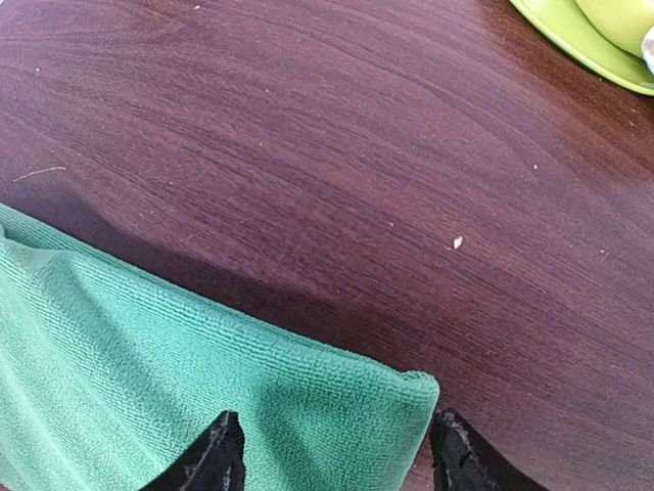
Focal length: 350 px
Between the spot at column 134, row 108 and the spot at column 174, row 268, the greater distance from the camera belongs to the spot at column 134, row 108.
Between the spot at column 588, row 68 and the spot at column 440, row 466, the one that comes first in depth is the spot at column 440, row 466.
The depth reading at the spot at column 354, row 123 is 5.6 in.
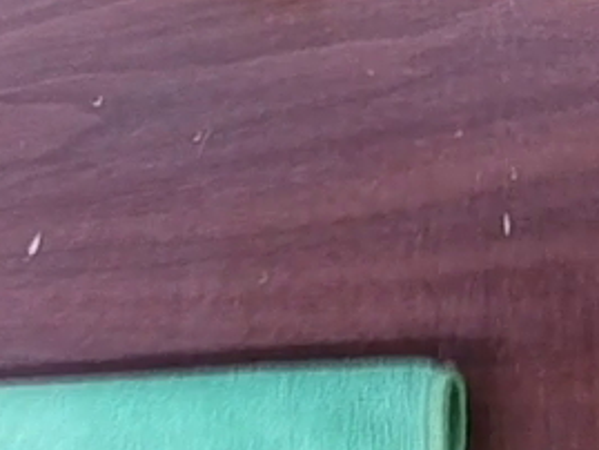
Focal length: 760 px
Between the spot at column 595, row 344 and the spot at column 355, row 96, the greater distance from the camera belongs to the spot at column 355, row 96.
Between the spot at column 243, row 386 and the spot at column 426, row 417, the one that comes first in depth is the spot at column 426, row 417.
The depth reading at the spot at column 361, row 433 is 6.7 in.
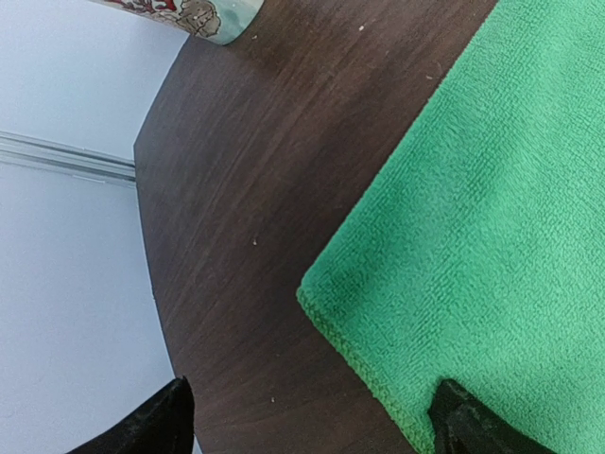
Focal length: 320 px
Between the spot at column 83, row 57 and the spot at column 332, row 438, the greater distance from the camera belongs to the spot at column 83, row 57.
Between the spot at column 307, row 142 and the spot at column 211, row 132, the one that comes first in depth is the spot at column 307, row 142.
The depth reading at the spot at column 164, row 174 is 11.5 in.
